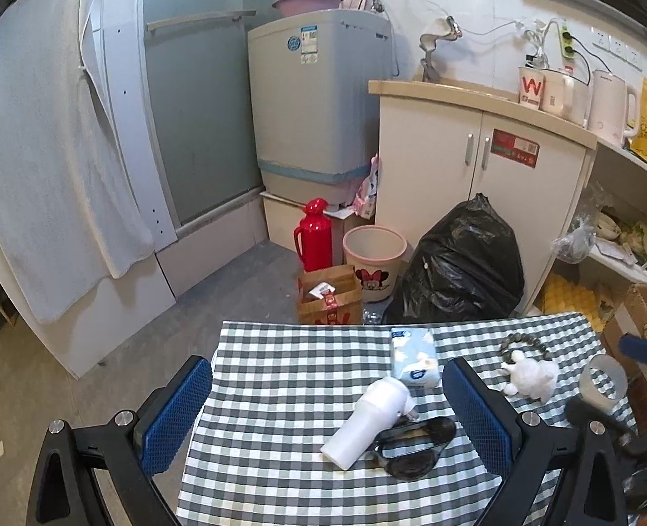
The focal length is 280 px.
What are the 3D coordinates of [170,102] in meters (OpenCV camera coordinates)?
(-0.576, -0.619, 0.822)

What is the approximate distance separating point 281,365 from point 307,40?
97.0 cm

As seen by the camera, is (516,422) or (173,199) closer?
(516,422)

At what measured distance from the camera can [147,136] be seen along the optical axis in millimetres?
798

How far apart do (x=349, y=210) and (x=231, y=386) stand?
0.926 meters

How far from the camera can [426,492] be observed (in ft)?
0.593

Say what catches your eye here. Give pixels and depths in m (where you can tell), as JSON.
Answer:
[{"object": "black rubbish bag", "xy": [459, 263], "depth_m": 0.785}, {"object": "white plush toy", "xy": [531, 374], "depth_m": 0.238}, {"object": "cabinet", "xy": [478, 167], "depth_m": 0.742}, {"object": "white cylinder-shaped gadget", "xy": [369, 418], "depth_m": 0.223}, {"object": "red flask", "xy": [313, 236], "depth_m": 1.025}, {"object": "tape roll", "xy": [604, 382]}]

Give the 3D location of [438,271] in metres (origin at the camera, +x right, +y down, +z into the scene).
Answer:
(0.354, 0.024, 0.810)

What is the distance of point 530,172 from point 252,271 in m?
1.192

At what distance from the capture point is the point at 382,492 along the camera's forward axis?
0.188 meters

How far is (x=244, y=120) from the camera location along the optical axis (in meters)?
1.107

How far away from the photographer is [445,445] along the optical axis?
212 millimetres

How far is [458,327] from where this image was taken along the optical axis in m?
0.341

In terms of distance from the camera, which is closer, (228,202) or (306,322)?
(306,322)

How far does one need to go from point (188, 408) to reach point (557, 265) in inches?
54.98

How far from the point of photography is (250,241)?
1.418 m

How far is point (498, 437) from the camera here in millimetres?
60

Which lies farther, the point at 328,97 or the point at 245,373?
the point at 328,97
